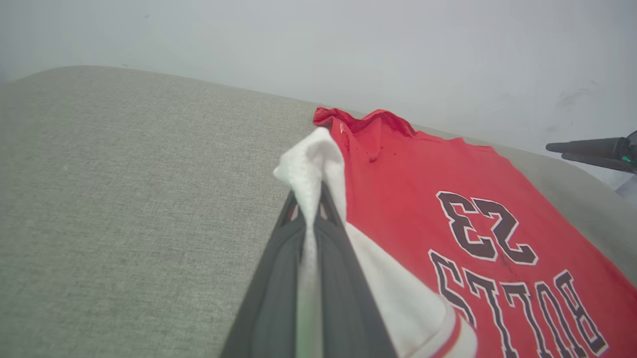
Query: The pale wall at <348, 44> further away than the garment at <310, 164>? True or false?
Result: True.
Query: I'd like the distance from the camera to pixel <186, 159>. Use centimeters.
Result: 22.6
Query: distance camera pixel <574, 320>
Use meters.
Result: 0.189
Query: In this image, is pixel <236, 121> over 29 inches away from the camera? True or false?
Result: False.
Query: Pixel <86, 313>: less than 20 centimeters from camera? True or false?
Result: True.
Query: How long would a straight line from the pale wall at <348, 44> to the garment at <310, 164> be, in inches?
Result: 20.2
